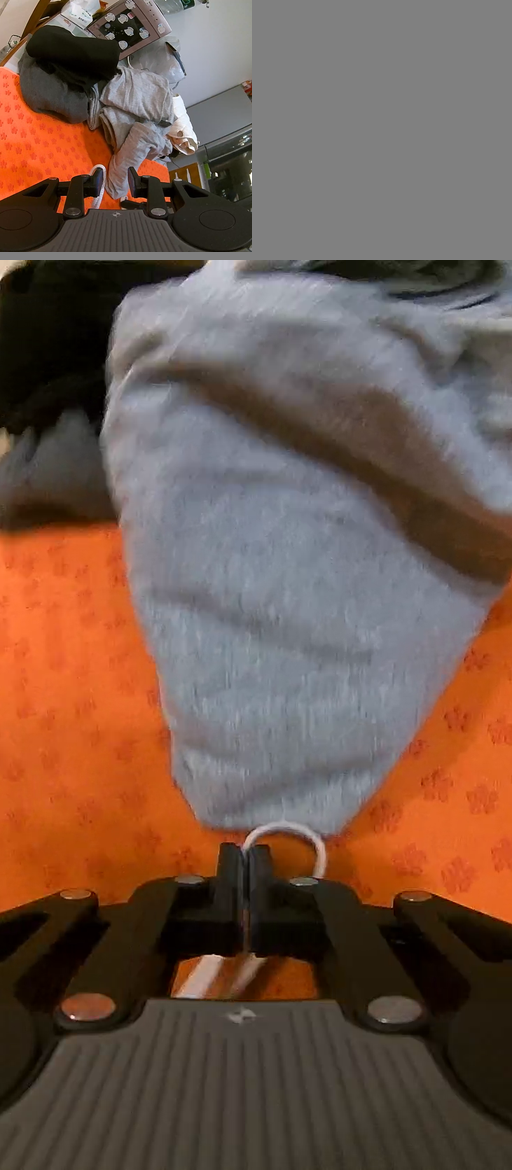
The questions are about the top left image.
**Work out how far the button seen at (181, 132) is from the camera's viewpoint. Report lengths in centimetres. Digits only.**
46.9

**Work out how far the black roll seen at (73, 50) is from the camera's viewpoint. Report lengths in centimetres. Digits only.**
19.9

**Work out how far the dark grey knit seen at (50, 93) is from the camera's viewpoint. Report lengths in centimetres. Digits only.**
21.9

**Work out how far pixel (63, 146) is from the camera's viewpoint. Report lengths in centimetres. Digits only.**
25.2

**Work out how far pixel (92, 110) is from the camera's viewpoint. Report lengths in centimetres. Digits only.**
30.0

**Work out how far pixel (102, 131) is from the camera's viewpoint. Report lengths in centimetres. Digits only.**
37.5

